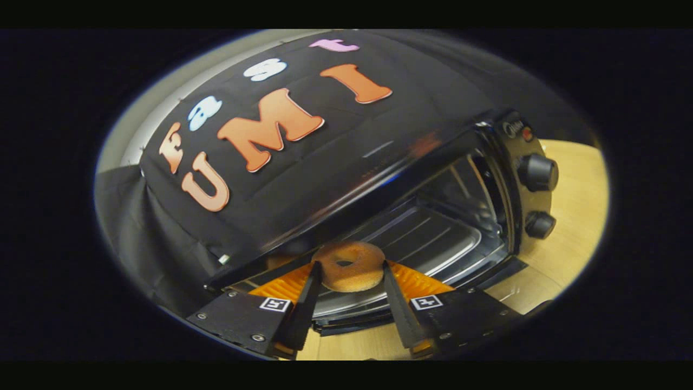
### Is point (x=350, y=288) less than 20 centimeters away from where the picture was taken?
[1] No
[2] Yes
2

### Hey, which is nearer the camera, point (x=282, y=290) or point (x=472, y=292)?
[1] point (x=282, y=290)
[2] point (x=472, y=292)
2

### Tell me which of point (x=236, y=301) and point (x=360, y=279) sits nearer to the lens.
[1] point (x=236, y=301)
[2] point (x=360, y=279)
1

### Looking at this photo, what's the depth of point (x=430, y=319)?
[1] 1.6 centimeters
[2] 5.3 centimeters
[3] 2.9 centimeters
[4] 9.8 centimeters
2

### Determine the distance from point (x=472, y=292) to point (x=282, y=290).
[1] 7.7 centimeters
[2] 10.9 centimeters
2

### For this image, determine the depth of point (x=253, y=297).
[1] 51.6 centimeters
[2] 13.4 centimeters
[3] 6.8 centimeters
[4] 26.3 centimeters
3

